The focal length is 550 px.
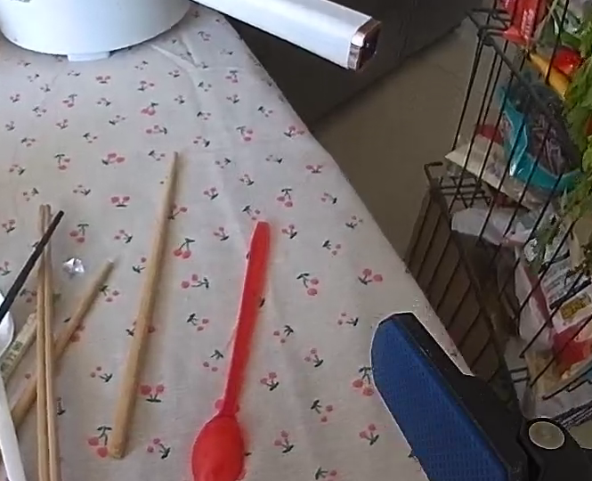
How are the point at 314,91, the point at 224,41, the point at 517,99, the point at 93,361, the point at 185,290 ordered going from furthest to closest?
the point at 314,91, the point at 224,41, the point at 517,99, the point at 185,290, the point at 93,361

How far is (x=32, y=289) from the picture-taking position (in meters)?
0.327

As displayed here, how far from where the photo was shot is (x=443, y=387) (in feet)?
0.302

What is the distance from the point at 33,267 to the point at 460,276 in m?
0.395

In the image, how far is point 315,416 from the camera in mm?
301

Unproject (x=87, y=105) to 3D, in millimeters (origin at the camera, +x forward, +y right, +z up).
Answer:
(446, -181, 118)

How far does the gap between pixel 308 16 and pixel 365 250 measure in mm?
173

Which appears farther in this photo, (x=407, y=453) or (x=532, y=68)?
(x=532, y=68)

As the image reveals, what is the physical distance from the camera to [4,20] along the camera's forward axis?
45.1cm

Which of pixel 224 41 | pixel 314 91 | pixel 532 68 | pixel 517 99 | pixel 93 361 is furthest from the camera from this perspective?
pixel 314 91

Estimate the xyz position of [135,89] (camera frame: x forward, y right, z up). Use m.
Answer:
(0.464, -0.142, 0.135)

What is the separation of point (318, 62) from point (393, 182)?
220 mm

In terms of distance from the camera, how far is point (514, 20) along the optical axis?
39.3 centimetres

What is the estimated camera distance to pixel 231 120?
453mm

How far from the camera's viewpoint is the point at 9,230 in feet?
1.157

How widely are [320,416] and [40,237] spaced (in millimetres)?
221

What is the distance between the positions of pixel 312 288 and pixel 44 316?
0.169 m

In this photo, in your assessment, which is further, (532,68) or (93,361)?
(532,68)

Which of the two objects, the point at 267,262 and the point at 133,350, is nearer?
the point at 133,350

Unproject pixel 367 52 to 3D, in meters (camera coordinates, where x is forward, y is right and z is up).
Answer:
(0.390, 0.057, 0.136)

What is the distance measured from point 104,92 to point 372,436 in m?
0.364

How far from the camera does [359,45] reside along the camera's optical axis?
37.3 cm

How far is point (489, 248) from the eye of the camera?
1.627 feet
